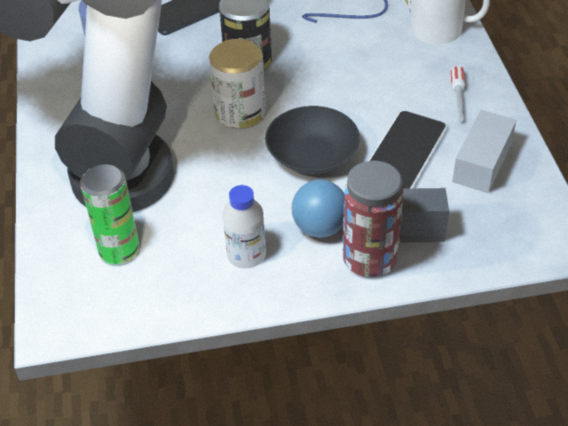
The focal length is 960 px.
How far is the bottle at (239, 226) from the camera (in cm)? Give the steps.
Real size ≈ 5.0 cm
Opposite edges: (223, 228), (264, 225)
Apparent size = √((264 − 223)² + (228 − 225)²) = 41 px
Depth = focal length × real size ÷ apparent size = 960 × 5.0 ÷ 41 = 117.1 cm
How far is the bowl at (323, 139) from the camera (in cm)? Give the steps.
Real size ≈ 13.0 cm
Opposite edges: (265, 139), (359, 139)
Apparent size = 359 − 265 = 94 px
Depth = focal length × real size ÷ apparent size = 960 × 13.0 ÷ 94 = 132.8 cm
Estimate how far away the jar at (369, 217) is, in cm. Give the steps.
Real size ≈ 6.7 cm
Opposite edges: (343, 217), (400, 219)
Apparent size = √((400 − 343)² + (219 − 217)²) = 57 px
Depth = focal length × real size ÷ apparent size = 960 × 6.7 ÷ 57 = 112.8 cm
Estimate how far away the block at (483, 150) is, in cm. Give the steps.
Real size ≈ 6.0 cm
Opposite edges: (464, 141), (503, 160)
Apparent size = √((503 − 464)² + (160 − 141)²) = 43 px
Depth = focal length × real size ÷ apparent size = 960 × 6.0 ÷ 43 = 134.0 cm
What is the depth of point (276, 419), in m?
2.106
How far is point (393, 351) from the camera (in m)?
2.218
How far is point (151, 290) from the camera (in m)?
1.196
